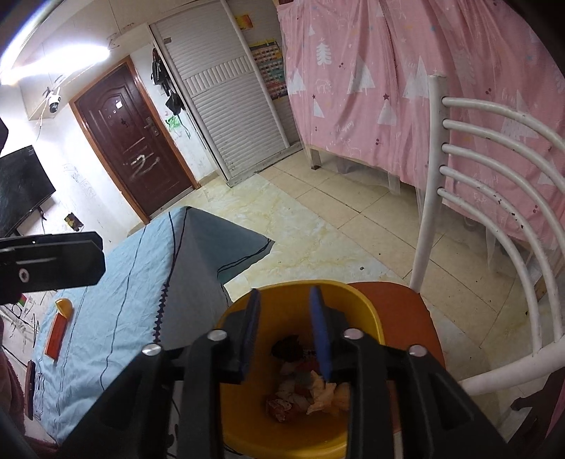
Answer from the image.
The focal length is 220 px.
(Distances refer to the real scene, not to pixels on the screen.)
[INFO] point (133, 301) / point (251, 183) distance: 2.00 meters
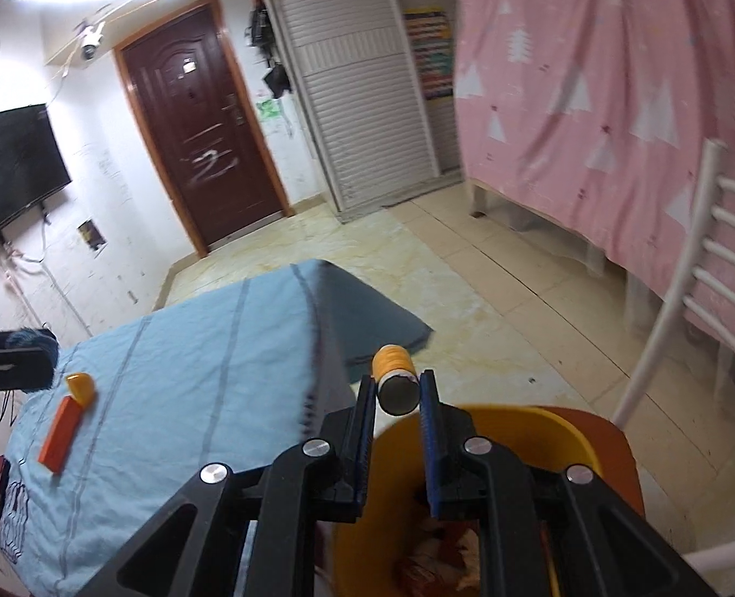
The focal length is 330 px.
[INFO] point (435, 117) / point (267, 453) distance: 2.35 meters
